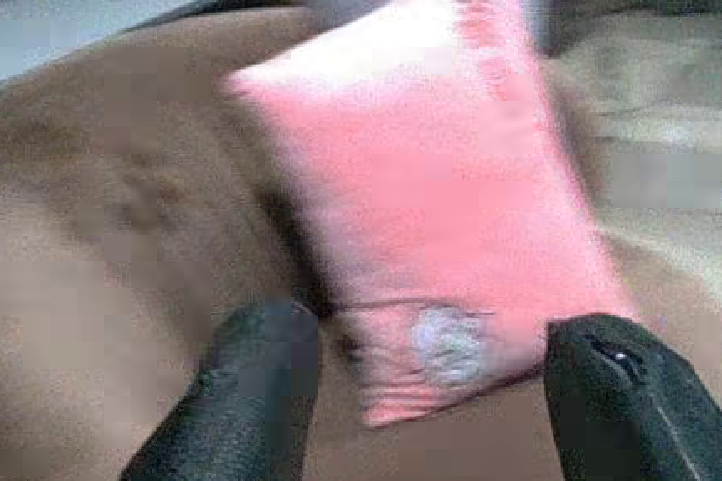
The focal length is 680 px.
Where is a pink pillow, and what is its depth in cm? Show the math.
Pixel: (439, 190)
Edge pixels: (371, 14), (513, 376)
Size in pixels = sqrt((513 - 371)^2 + (376 - 14)^2) = 389 px
Physical size ≈ 36.4 cm
Depth = focal length * physical size / size in pixels = 680 * 36.4 / 389 = 63.6 cm
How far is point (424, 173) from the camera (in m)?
0.59
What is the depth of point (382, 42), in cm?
61.5
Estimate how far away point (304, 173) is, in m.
0.62
